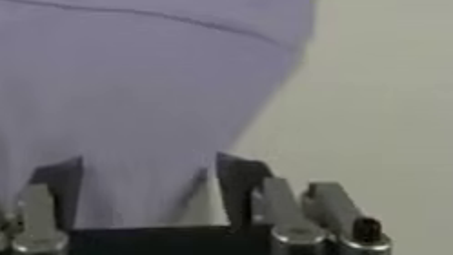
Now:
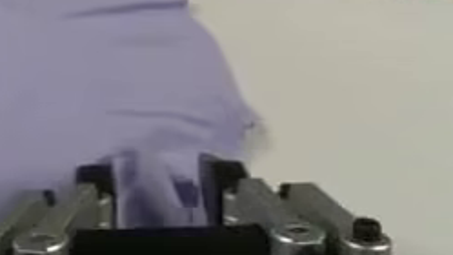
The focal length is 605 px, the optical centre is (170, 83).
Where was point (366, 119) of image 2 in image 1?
out of view
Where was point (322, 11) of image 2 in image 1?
out of view
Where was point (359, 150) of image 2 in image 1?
out of view
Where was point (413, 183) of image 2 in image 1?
out of view
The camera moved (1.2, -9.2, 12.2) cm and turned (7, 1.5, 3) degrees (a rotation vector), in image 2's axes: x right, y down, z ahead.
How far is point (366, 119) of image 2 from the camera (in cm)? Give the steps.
In image 1: out of view, so can't triangulate
Estimated depth: about 35.3 cm
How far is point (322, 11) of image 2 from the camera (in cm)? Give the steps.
In image 1: out of view, so can't triangulate
Estimated depth: about 48.0 cm
